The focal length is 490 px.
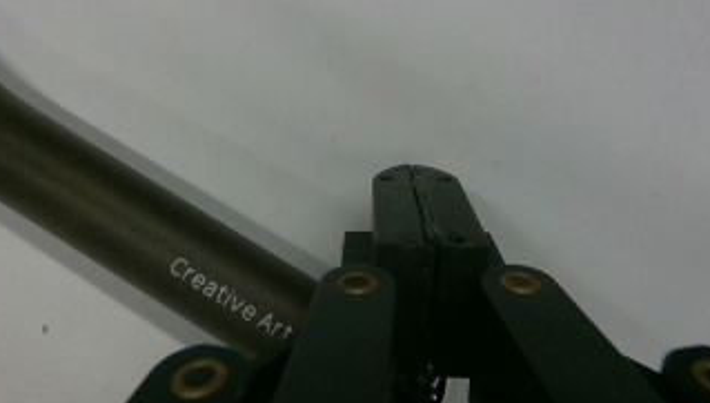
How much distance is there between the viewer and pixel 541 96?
0.418 feet

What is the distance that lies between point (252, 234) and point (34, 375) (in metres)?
0.050

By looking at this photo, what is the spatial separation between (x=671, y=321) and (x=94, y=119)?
14.6cm

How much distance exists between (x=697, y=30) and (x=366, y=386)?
6.07 inches

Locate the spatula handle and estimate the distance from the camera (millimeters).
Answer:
(76, 197), 100 millimeters

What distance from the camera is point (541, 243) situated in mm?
118

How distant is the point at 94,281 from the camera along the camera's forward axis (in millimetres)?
104

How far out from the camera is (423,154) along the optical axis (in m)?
0.119

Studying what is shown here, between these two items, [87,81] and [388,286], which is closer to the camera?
[388,286]

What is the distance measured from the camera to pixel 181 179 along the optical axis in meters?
0.111

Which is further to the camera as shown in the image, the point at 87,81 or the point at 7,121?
the point at 87,81

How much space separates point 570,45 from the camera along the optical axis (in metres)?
0.133

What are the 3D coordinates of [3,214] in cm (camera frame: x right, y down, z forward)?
(-7.5, 0.3, 10.5)

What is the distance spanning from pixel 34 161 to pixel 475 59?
106 mm

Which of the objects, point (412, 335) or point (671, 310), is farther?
point (671, 310)

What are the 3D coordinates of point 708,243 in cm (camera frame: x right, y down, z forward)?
(9.3, 1.1, 12.4)

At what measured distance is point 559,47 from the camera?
132mm

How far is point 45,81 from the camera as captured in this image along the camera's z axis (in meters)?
0.113
